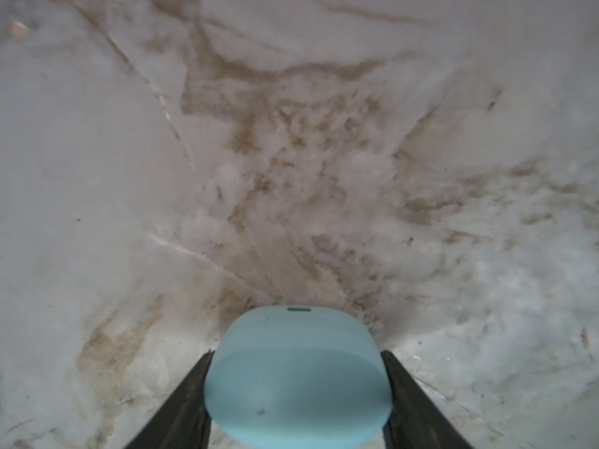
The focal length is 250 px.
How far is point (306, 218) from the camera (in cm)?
8.8
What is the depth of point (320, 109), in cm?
7.8
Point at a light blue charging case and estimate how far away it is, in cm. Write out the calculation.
Location: (296, 390)
Edge pixels: (206, 377), (387, 377)
Size in the image = 387 − 206 = 181 px
Physical size ≈ 5.5 cm
Depth = focal length × physical size ÷ size in the image = 250 × 5.5 ÷ 181 = 7.6 cm
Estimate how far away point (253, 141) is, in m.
0.082
